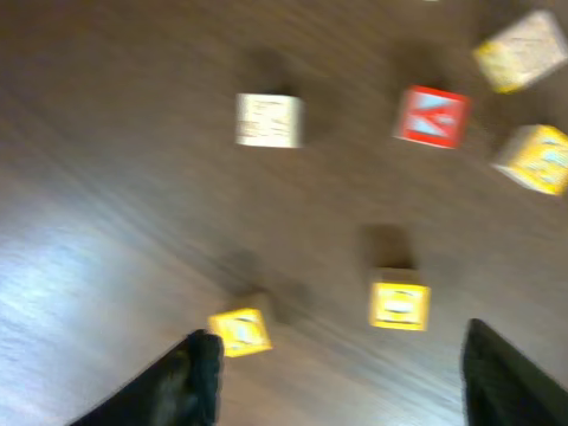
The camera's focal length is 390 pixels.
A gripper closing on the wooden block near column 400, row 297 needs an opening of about 1.4 inches.
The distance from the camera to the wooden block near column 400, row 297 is 9.5 inches.
